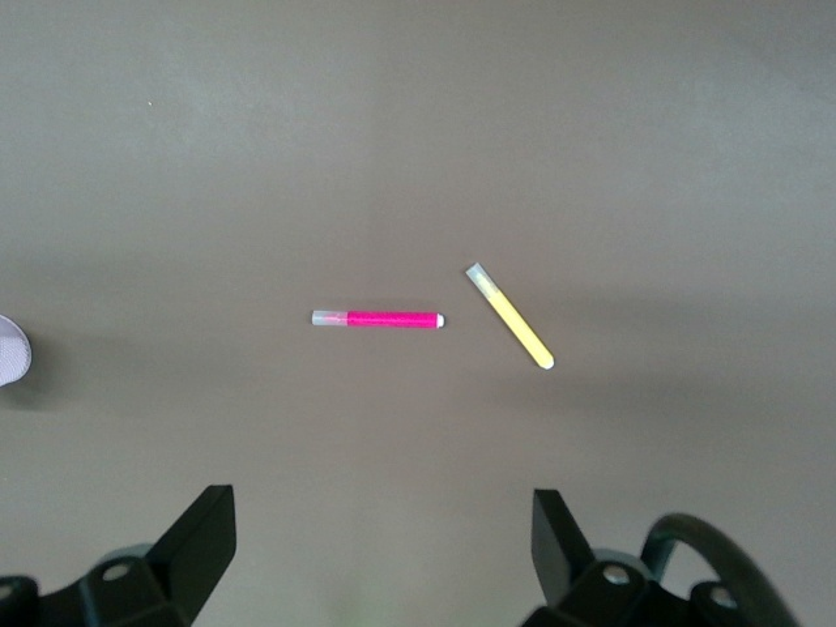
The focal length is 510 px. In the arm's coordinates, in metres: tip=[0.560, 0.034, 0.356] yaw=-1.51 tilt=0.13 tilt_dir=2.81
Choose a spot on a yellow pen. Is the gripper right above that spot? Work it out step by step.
Yellow pen: pixel (491, 293)
Going straight down, the gripper lands at: (423, 292)
Error right in the picture ≈ 0.068 m
Error up in the picture ≈ 0.001 m
Picture right, in the arm's axes = (cos(yaw), sin(yaw)) = (cos(-1.51), sin(-1.51)) = (0.061, -0.998)
Picture up, in the arm's axes = (-sin(yaw), cos(yaw)) = (0.998, 0.061)
Move = error right × picture right + error up × picture up = 0.068 × (0.061, -0.998) + 0.001 × (0.998, 0.061) = (0.005, -0.068) m
Target = tip + move = (0.560, 0.034) + (0.005, -0.068) = (0.565, -0.034) m
Distance to move = √(0.005² + (-0.068)²) = 0.068 m
Lined up (within 0.02 m)? 0.068 ≥ 0.02, so no
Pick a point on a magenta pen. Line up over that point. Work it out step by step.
Magenta pen: pixel (323, 319)
Going straight down, the gripper lands at: (423, 292)
Error right in the picture ≈ -0.104 m
Error up in the picture ≈ -0.027 m
Picture right, in the arm's axes = (cos(yaw), sin(yaw)) = (cos(-1.51), sin(-1.51)) = (0.061, -0.998)
Picture up, in the arm's axes = (-sin(yaw), cos(yaw)) = (0.998, 0.061)
Move = error right × picture right + error up × picture up = -0.104 × (0.061, -0.998) + (-0.027) × (0.998, 0.061) = (-0.033, 0.102) m
Target = tip + move = (0.560, 0.034) + (-0.033, 0.102) = (0.527, 0.136) m
Distance to move = √((-0.033)² + 0.102²) = 0.107 m
Already lined up (within 0.02 m)? 0.107 ≥ 0.02, so no
